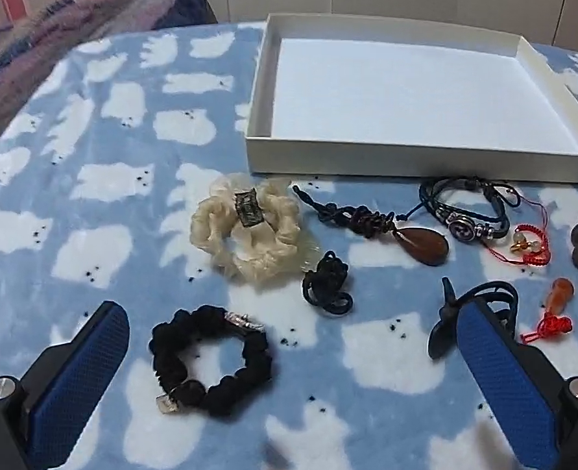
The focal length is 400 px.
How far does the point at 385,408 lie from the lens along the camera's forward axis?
0.198 m

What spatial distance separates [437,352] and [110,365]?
17.5 centimetres

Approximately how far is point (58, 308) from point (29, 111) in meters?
0.274

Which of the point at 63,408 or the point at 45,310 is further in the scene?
the point at 45,310

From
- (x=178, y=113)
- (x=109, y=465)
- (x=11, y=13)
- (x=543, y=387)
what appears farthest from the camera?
(x=11, y=13)

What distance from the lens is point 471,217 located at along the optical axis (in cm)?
27.1

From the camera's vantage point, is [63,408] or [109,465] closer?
[63,408]

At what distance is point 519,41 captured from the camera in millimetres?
414

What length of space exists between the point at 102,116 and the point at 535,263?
400 mm

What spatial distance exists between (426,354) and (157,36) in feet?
1.587

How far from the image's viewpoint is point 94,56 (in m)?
0.440

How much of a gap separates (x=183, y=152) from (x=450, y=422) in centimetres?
27.5

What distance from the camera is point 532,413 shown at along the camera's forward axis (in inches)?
2.67

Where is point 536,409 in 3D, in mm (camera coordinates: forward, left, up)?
(67, -51, -38)

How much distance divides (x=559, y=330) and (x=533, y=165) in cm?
14.3

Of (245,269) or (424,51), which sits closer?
(245,269)

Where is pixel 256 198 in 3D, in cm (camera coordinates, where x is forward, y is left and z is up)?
(25.9, 2.1, 2.3)

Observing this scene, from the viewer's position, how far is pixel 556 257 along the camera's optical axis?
25.0 centimetres

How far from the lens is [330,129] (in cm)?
33.6

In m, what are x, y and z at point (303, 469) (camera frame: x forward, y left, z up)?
(0.179, -0.007, -0.119)

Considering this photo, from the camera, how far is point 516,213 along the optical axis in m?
0.277

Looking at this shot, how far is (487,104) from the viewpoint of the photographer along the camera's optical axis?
36.4cm

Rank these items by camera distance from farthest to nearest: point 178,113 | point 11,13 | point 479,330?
point 11,13, point 178,113, point 479,330
